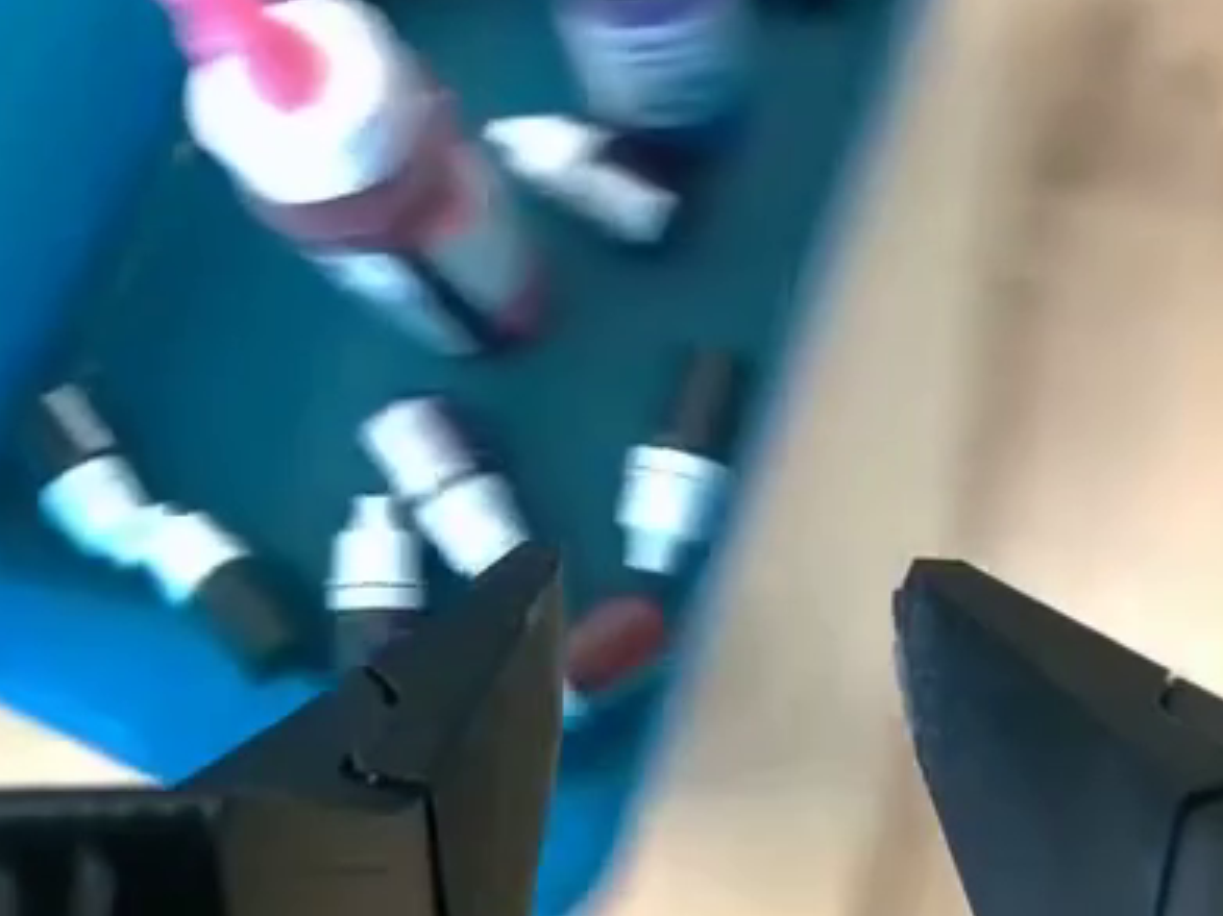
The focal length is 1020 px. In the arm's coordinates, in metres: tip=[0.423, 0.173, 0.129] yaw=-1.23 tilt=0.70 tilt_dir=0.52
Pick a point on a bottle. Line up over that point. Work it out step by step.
Bottle: pixel (320, 117)
Where the gripper would land: (777, 679)
Gap right in the picture ≈ -0.058 m
Gap up in the picture ≈ 0.072 m
Picture right, in the arm's axes = (cos(yaw), sin(yaw)) = (cos(-1.23), sin(-1.23)) = (0.334, -0.942)
Picture up, in the arm's axes = (-sin(yaw), cos(yaw)) = (0.942, 0.334)
Move = gap right × picture right + gap up × picture up = -0.058 × (0.334, -0.942) + 0.072 × (0.942, 0.334) = (0.048, 0.079) m
New position = tip + move = (0.423, 0.173) + (0.048, 0.079) = (0.471, 0.252) m
Distance to move = √(0.048² + 0.079²) = 0.092 m
Lined up before the move (within 0.02 m)? 0.092 ≥ 0.02, so no
